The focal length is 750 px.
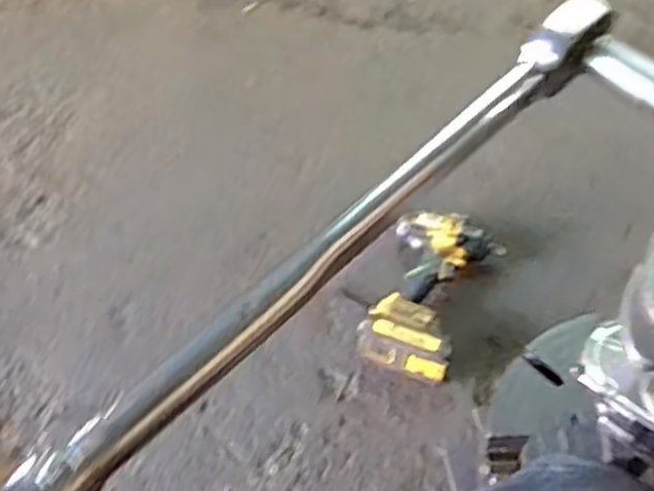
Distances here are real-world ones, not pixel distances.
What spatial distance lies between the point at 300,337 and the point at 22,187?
1.734ft

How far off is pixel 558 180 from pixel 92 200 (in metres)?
0.727

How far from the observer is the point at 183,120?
4.017 feet

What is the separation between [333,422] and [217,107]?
56.5cm

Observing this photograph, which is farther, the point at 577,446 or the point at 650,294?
the point at 577,446

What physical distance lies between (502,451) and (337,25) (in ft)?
2.957

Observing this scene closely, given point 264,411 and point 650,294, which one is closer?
point 650,294

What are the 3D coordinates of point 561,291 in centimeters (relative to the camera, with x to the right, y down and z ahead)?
(31.5, 6.2, 99.1)

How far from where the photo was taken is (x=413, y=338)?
91.5cm

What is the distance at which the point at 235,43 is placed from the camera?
1.340 m

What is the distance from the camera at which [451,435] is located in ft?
3.038

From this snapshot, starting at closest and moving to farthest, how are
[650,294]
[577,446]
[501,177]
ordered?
[650,294], [577,446], [501,177]

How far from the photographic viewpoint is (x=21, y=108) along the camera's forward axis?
1.289m

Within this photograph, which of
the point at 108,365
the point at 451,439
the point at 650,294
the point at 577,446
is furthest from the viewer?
the point at 108,365

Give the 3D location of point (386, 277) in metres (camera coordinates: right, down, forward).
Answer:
(0.087, 0.047, 1.080)

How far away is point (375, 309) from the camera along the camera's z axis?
0.973m

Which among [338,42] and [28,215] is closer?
[28,215]

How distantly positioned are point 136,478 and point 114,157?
0.525 m

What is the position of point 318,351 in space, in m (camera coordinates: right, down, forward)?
(-0.011, 0.142, 1.000)

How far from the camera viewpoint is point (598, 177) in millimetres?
1154

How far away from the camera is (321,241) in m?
0.333

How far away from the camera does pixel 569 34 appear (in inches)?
14.63

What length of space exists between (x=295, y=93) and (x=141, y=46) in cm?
31.1
